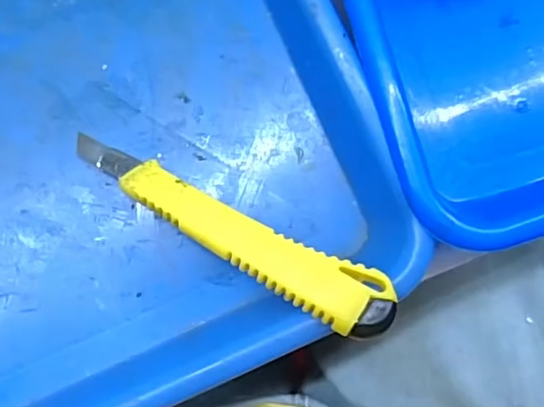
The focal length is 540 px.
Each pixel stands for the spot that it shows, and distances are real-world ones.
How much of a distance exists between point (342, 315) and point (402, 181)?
0.055 metres

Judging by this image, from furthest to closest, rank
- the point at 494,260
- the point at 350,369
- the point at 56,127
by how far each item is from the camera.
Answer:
the point at 350,369 → the point at 494,260 → the point at 56,127

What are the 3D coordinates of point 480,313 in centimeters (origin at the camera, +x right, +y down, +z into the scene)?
(11.4, 6.0, 29.7)

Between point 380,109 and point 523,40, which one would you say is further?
point 523,40

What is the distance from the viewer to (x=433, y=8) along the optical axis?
0.773 feet

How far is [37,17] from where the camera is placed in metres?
0.227

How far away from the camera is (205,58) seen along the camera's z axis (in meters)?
0.230

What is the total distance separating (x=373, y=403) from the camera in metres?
0.323

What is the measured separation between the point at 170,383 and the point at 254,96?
0.391 feet

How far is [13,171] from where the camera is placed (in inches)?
8.72

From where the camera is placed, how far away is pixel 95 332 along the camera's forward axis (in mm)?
215

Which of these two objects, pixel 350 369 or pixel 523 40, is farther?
pixel 350 369

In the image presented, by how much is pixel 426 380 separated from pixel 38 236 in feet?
0.713

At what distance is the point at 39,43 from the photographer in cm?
22.6

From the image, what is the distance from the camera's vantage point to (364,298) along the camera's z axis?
0.184 m

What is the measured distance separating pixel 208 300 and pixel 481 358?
16.7 centimetres

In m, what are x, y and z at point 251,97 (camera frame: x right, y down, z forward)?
(-0.009, -0.045, 0.229)

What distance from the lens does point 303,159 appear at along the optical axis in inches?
8.97

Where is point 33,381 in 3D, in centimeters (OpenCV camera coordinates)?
(-9.2, 6.9, 21.0)

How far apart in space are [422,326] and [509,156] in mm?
121

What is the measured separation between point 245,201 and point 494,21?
0.441 feet

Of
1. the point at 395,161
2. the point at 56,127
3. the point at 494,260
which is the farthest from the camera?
the point at 494,260
